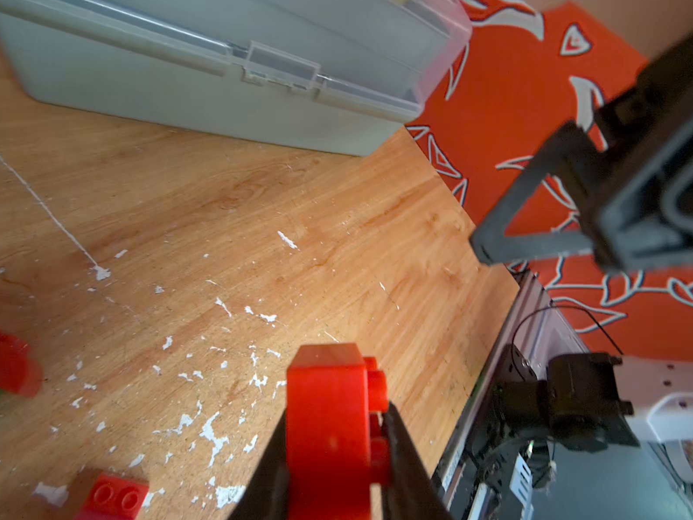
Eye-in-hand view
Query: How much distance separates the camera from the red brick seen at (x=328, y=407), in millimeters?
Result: Roughly 72 mm.
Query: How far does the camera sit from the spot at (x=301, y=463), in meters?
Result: 0.071 m from the camera.
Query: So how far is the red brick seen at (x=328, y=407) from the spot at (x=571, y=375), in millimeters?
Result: It's about 407 mm.
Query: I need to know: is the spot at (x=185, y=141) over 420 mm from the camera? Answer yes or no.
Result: No.
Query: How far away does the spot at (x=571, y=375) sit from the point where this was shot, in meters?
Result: Around 0.362 m.
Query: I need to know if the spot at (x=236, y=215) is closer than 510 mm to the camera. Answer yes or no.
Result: Yes.
